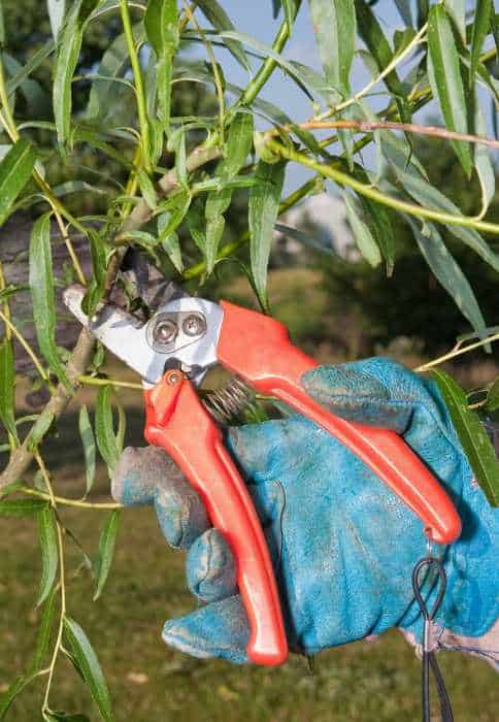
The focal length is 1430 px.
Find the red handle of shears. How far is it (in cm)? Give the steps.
Pixel: (221, 504)
Endpoints: (165, 374), (285, 659)
Apparent size = √((285 - 165)² + (659 - 374)²) = 309 px
Real size ≈ 14.2 cm
Distance from the camera = focal length · real size / apparent size = 1430 · 14.2 / 309 = 65.7 cm
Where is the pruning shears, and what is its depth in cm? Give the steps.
Pixel: (198, 433)
Endpoints: (124, 266), (436, 542)
Apparent size = √((436 - 124)² + (542 - 266)²) = 417 px
Real size ≈ 19.4 cm
Distance from the camera = focal length · real size / apparent size = 1430 · 19.4 / 417 = 66.5 cm
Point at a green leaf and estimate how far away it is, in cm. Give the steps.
Pixel: (44, 294)
Endpoints: (38, 220), (69, 387)
Apparent size = √((69 - 38)² + (387 - 220)²) = 170 px
Real size ≈ 7.3 cm
Distance from the camera = focal length · real size / apparent size = 1430 · 7.3 / 170 = 61.4 cm
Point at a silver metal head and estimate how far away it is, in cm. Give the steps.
Pixel: (157, 335)
Endpoints: (70, 310), (217, 343)
Apparent size = √((217 - 70)² + (343 - 310)²) = 151 px
Real size ≈ 7.3 cm
Distance from the camera = focal length · real size / apparent size = 1430 · 7.3 / 151 = 69.1 cm
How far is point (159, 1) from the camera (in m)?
0.552
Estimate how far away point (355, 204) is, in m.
0.630
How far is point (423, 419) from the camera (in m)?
0.666
